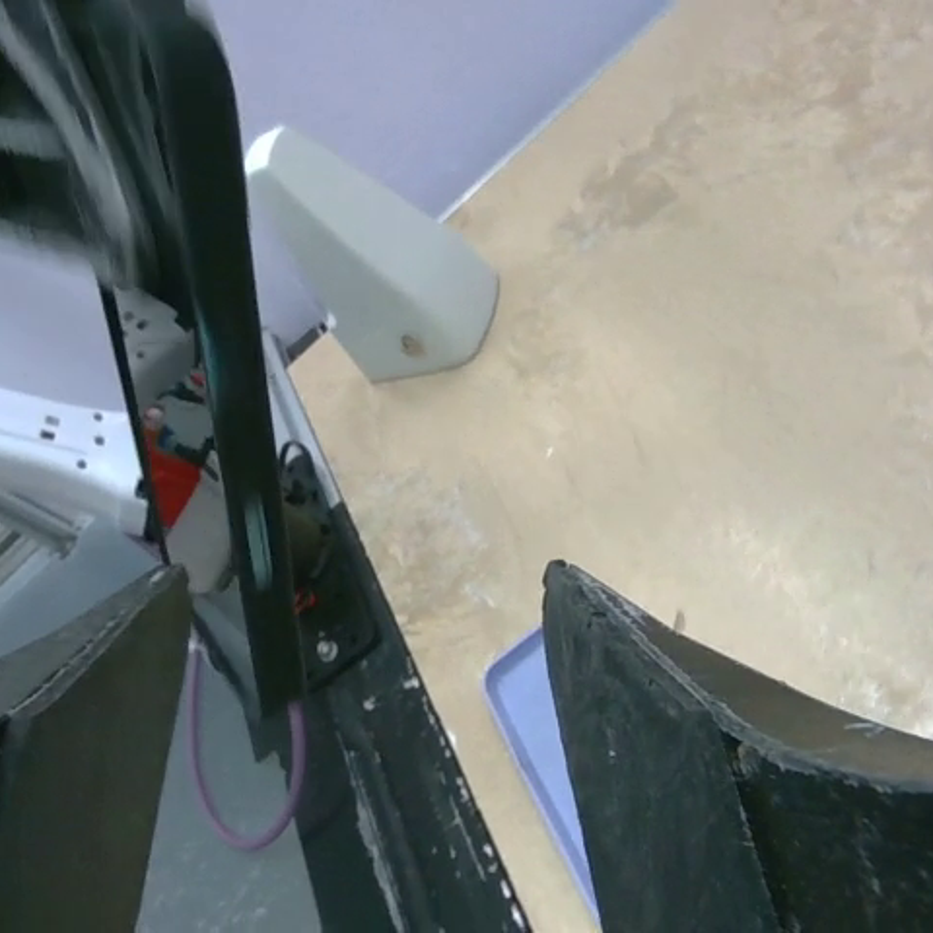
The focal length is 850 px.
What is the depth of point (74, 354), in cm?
77.8
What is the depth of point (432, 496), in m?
0.577
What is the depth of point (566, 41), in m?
0.728
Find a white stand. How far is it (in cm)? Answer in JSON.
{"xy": [403, 282], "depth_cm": 57.8}
